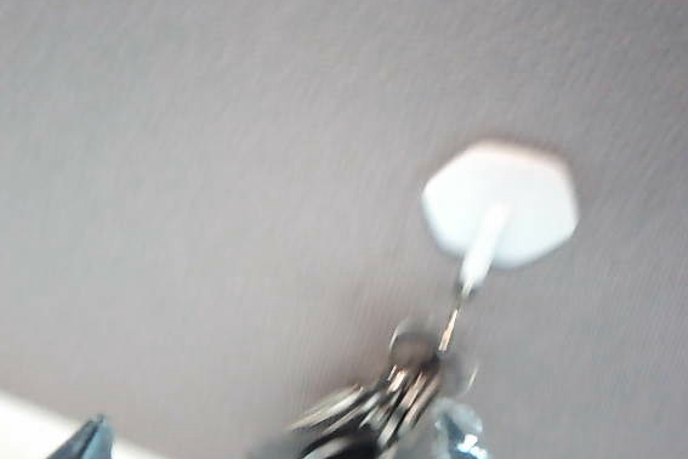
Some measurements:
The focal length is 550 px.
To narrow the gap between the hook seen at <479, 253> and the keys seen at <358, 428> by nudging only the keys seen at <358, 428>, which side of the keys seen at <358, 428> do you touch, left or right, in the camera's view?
left

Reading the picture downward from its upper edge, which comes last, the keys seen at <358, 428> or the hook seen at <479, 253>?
the keys

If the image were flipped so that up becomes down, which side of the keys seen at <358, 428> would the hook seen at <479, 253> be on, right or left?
right

